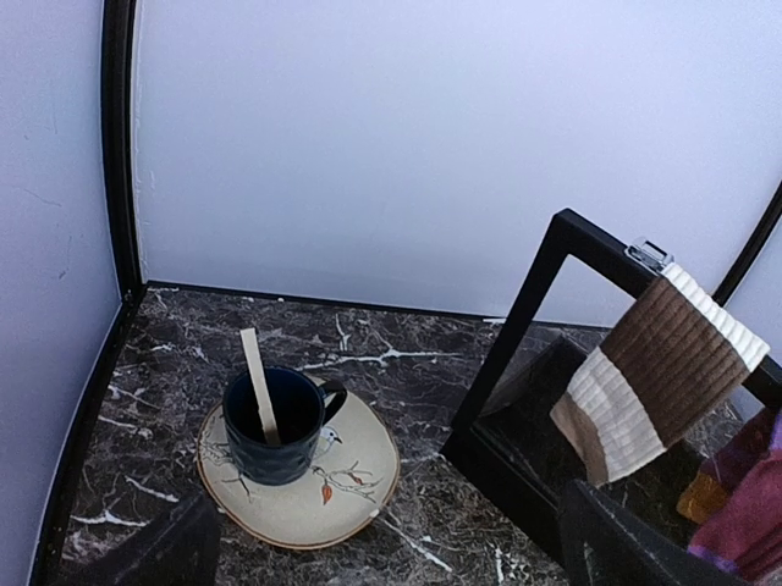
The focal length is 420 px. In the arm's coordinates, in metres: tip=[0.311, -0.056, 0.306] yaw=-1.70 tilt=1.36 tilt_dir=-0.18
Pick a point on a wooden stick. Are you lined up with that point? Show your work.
Wooden stick: pixel (255, 379)
Where the gripper would land if lowered vertically: below the image
Error right in the image ≈ -0.069 m
Error up in the image ≈ 0.206 m
Image right, in the arm's axes = (cos(yaw), sin(yaw)) = (cos(-1.70), sin(-1.70)) = (-0.129, -0.992)
Image up, in the arm's axes = (-sin(yaw), cos(yaw)) = (0.992, -0.129)
Move = error right * image right + error up * image up = -0.069 * (-0.129, -0.992) + 0.206 * (0.992, -0.129) = (0.213, 0.042) m
New position = tip + move = (0.311, -0.056) + (0.213, 0.042) = (0.524, -0.014) m
Distance to move = sqrt(0.213^2 + 0.042^2) = 0.217 m
Lined up (within 0.02 m)? 0.217 >= 0.02, so no
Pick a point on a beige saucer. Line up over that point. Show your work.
Beige saucer: pixel (361, 469)
Where the gripper would land if lowered vertically: below the image
Error right in the image ≈ 0.046 m
Error up in the image ≈ 0.178 m
Image right, in the arm's axes = (cos(yaw), sin(yaw)) = (cos(-1.70), sin(-1.70)) = (-0.129, -0.992)
Image up, in the arm's axes = (-sin(yaw), cos(yaw)) = (0.992, -0.129)
Move = error right * image right + error up * image up = 0.046 * (-0.129, -0.992) + 0.178 * (0.992, -0.129) = (0.171, -0.069) m
New position = tip + move = (0.311, -0.056) + (0.171, -0.069) = (0.482, -0.125) m
Distance to move = sqrt(0.171^2 + (-0.069)^2) = 0.184 m
Lined up before the move (within 0.02 m)? 0.184 >= 0.02, so no
